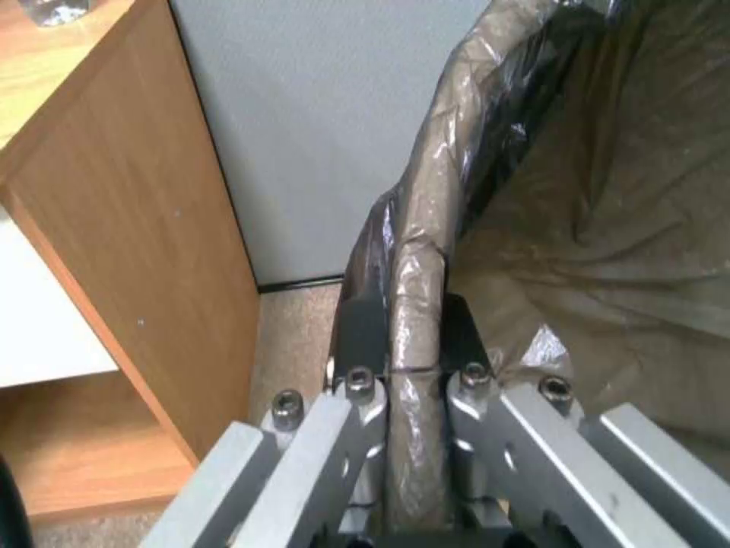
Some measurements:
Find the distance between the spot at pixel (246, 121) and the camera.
~550 millimetres
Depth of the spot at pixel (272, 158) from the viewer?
~588 millimetres
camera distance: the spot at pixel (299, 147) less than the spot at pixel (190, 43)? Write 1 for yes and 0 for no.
0
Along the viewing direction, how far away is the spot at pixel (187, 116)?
~487 millimetres
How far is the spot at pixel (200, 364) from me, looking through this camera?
~474 millimetres
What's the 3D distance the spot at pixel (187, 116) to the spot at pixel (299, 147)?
~158 millimetres
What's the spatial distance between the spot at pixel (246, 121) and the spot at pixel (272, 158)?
~58 millimetres
